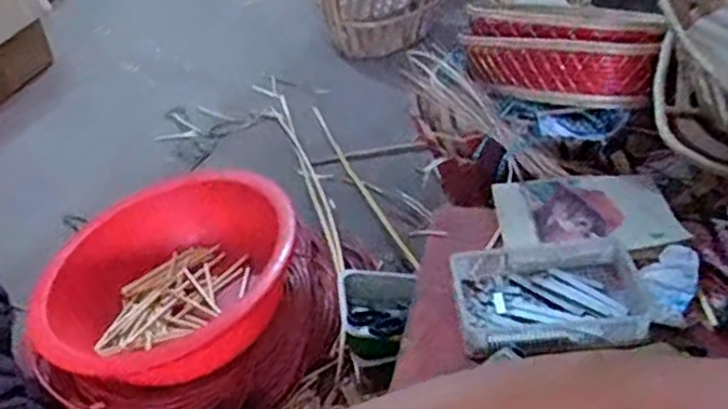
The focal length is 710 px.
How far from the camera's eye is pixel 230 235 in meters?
1.296

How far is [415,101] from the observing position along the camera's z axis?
55.89 inches

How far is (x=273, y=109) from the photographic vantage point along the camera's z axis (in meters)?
2.026

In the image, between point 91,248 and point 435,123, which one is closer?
point 91,248

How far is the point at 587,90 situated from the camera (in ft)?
4.130

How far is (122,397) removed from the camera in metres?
1.084

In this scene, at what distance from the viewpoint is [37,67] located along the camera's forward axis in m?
2.269

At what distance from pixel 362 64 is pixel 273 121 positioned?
19.92 inches

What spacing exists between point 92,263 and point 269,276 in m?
0.353

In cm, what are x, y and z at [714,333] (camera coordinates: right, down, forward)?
(45.6, 16.9, 92.1)

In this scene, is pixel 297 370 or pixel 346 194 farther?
pixel 346 194

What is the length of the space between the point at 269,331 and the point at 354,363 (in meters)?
0.161

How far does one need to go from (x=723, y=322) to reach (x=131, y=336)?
0.905 m

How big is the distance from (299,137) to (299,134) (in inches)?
0.52

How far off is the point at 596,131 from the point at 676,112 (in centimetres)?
19.0

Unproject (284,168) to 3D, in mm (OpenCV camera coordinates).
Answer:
(-202, -90, 1798)

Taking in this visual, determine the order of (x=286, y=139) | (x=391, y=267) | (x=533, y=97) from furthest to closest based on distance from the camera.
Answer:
(x=286, y=139) → (x=391, y=267) → (x=533, y=97)

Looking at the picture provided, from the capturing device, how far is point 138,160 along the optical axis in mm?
1930

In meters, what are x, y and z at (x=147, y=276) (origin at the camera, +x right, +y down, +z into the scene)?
(-0.393, 0.131, 1.283)

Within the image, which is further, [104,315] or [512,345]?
[104,315]

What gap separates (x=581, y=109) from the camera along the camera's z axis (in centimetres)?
127.5

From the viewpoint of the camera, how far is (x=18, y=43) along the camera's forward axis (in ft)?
7.065

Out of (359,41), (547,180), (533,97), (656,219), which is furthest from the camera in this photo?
(359,41)
